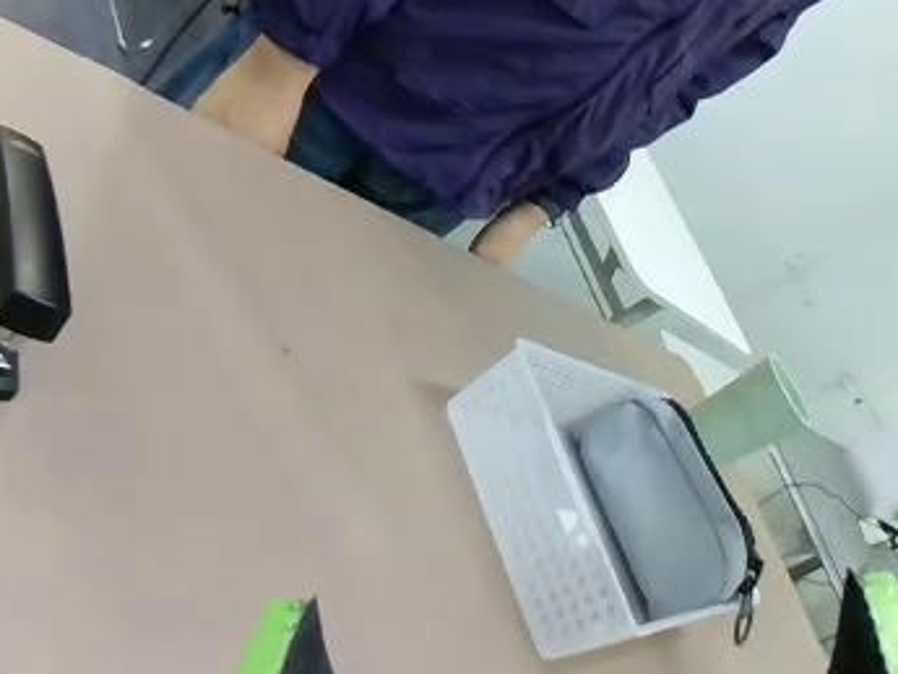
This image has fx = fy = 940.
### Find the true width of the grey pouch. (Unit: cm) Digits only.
9.9

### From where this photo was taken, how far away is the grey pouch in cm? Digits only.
76.0

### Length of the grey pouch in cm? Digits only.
18.8

